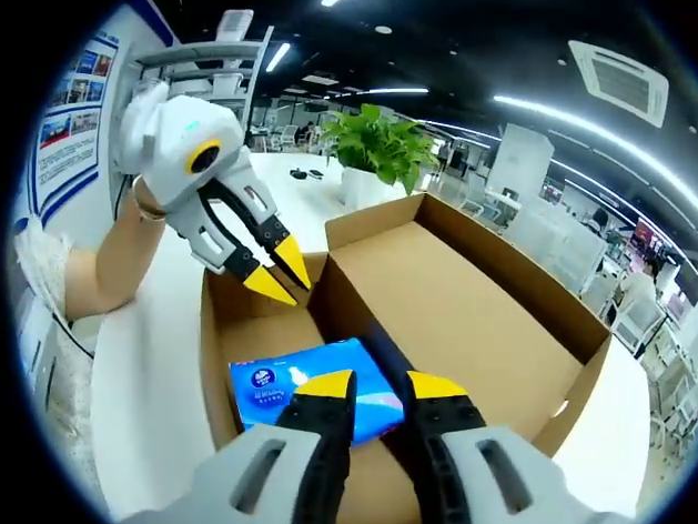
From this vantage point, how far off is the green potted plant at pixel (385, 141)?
Around 58.2 centimetres

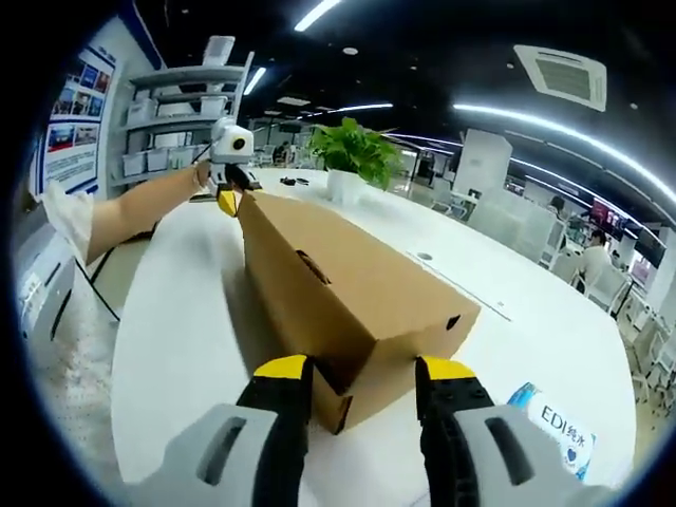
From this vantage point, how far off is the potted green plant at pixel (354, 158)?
Around 70.1 centimetres

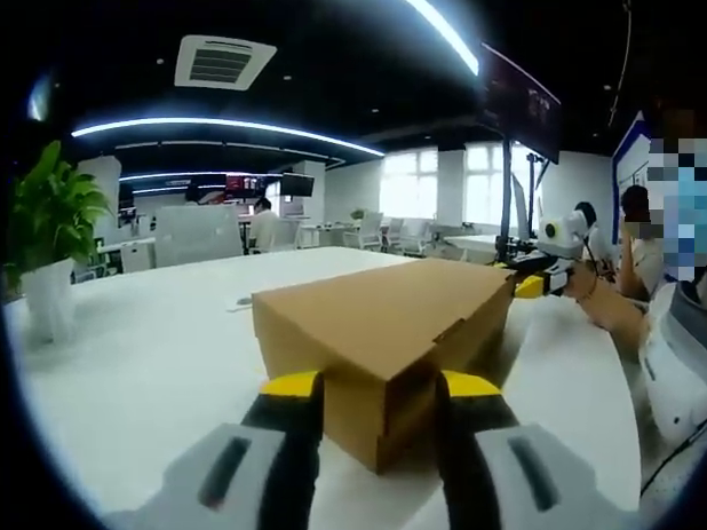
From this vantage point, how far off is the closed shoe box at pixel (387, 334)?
Around 13.4 centimetres

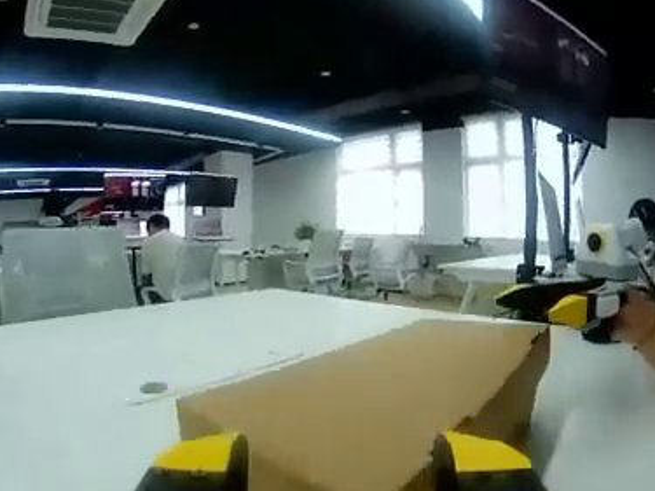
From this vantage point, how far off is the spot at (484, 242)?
Around 433.1 centimetres

